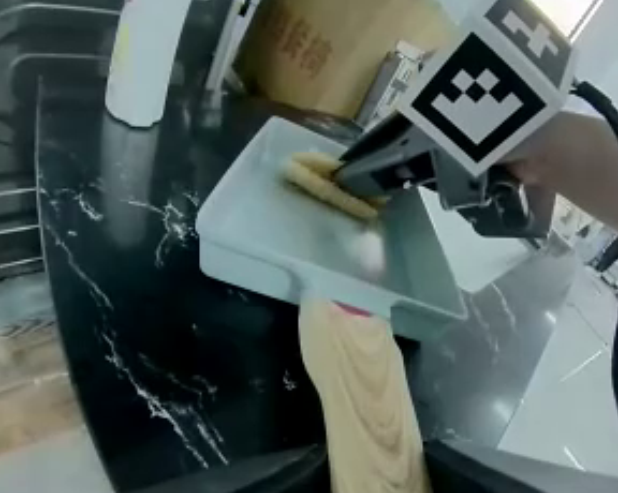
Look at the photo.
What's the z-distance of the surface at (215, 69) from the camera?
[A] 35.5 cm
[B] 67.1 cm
[B]
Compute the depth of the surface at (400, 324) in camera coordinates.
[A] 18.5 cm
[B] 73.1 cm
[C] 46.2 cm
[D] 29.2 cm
[A]
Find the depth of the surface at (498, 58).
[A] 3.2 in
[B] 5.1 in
[B]
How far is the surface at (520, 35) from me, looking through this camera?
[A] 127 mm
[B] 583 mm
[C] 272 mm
[A]
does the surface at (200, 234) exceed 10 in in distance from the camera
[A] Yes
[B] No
[B]
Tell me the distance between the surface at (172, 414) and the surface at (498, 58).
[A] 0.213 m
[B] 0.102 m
[A]
